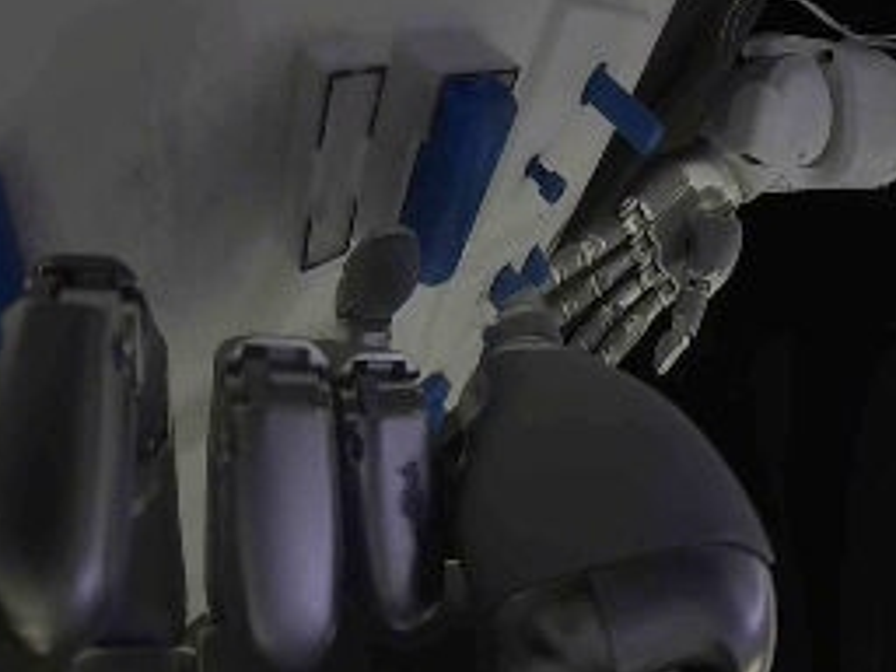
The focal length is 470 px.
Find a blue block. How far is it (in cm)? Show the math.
Position in the image: (474, 117)
Edge pixels: (414, 164), (483, 188)
Apparent size = sqrt((483 - 414)^2 + (188 - 164)^2) = 73 px
True size ≈ 2.2 cm
Depth = focal length * true size / apparent size = 470 * 2.2 / 73 = 14.2 cm
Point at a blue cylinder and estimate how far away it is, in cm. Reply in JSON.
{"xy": [603, 92], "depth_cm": 20.5}
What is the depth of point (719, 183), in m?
0.330
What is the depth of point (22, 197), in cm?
6.9
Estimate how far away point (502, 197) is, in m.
0.226
